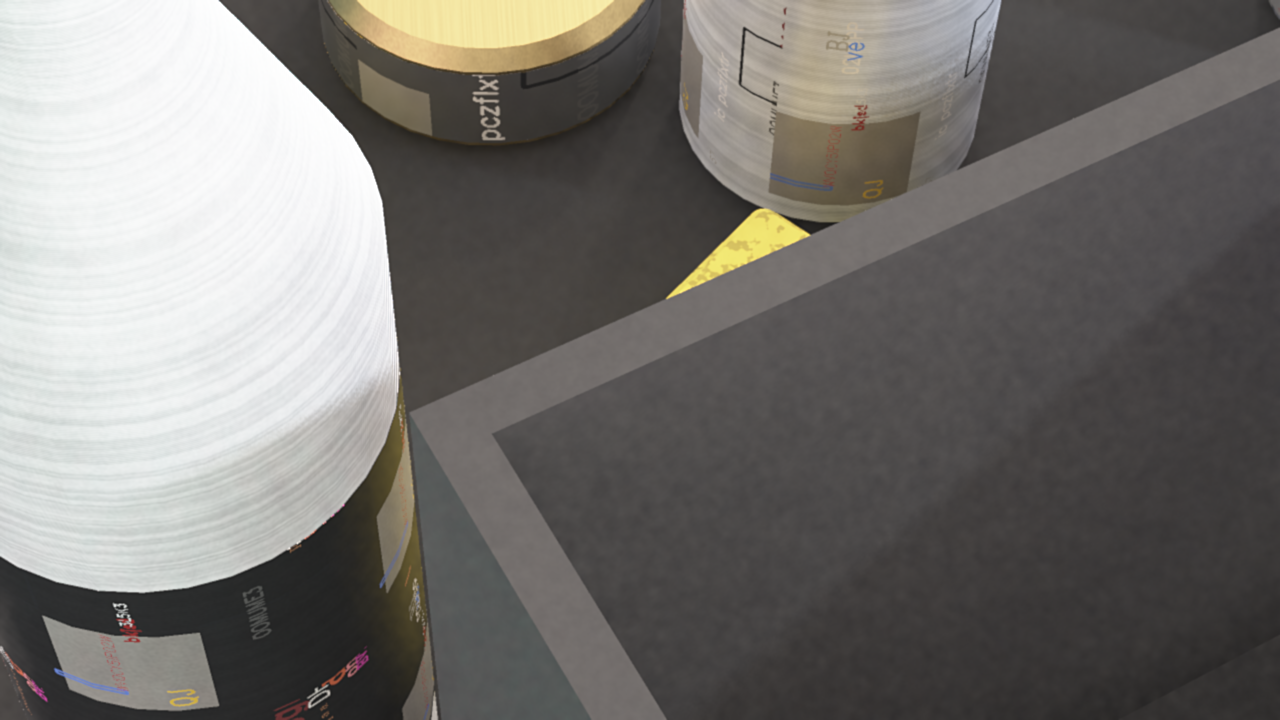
- Determine the distance from the surface at (752,283) to the surface at (154,681). (in mm) Reply in plain English.
- The straight-line distance between the surface at (752,283) and the surface at (154,681) is 134 mm.
- From the camera, how far is the surface at (752,283)? (in mm) Reply in plain English.
- The camera is separated from the surface at (752,283) by 327 mm.
- How far into the scene is the surface at (154,681), counting from the camera? (in mm) Reply in plain English.
- The estimated depth of the surface at (154,681) from the camera is 403 mm.
